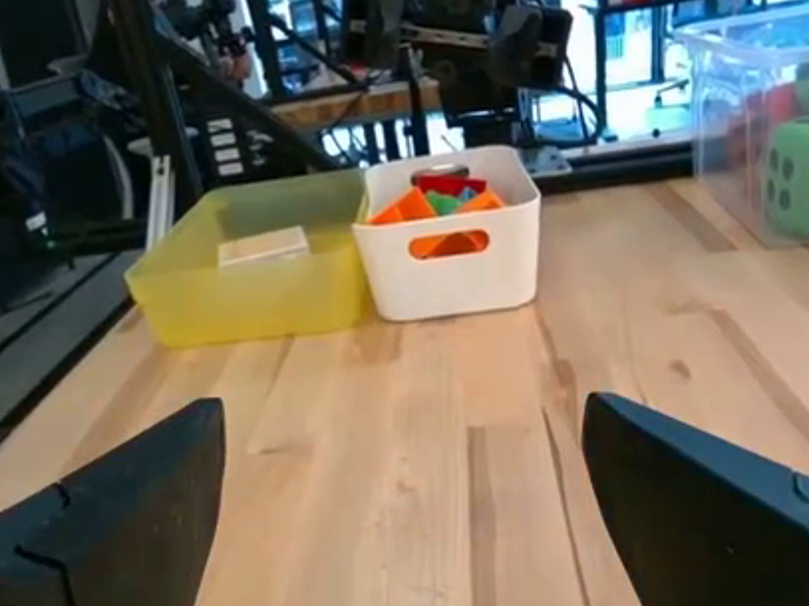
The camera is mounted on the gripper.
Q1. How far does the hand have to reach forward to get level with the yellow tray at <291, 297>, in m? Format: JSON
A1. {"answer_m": 0.373}

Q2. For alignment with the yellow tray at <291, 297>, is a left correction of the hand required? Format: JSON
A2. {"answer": true}

